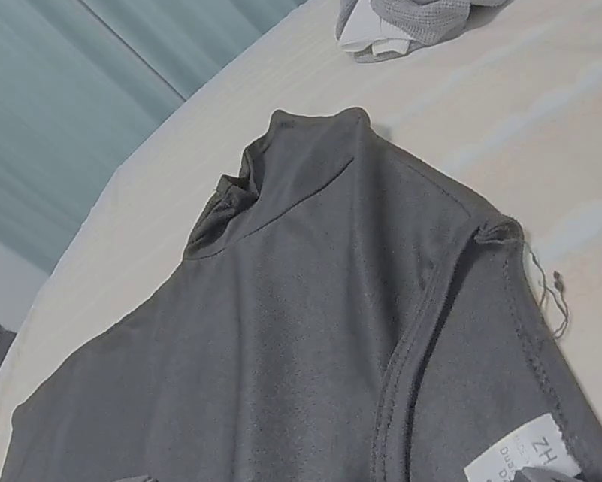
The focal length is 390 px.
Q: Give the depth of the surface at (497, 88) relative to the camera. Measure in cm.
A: 20.6 centimeters or so.
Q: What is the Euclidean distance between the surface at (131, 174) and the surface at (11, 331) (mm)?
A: Looks like 1698 millimeters.
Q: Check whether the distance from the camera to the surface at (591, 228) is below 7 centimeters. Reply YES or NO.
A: NO
